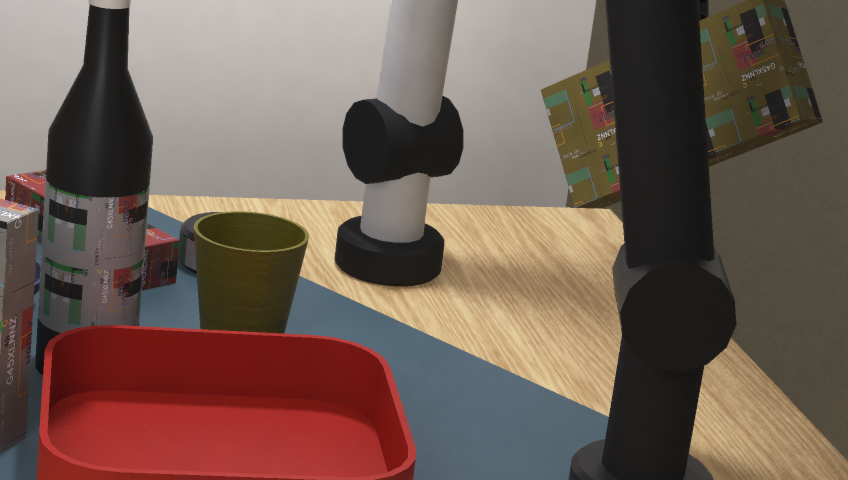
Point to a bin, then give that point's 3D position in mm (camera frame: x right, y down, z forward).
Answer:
(218, 407), at (-152, 124, 1510)

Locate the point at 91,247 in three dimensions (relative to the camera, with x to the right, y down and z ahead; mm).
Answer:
(-242, 5, 1486)

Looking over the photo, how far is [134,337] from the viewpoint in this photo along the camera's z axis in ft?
4.934

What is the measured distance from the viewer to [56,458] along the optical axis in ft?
4.251

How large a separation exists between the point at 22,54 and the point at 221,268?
562mm

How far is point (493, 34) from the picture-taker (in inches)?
84.42

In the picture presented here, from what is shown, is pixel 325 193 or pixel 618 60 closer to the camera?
pixel 618 60

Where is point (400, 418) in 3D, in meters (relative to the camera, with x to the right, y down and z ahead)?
(-0.016, 0.123, 1.408)

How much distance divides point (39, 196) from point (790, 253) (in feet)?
7.714

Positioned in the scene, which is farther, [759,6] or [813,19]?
[813,19]

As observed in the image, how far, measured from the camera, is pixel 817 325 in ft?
11.662

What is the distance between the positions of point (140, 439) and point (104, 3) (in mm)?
310

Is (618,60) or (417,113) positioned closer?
(618,60)

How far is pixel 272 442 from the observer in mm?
1465

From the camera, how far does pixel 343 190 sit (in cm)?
216.6

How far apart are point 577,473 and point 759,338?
82.90 inches

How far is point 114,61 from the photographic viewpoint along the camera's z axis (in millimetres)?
1464

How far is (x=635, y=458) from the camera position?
1393 mm
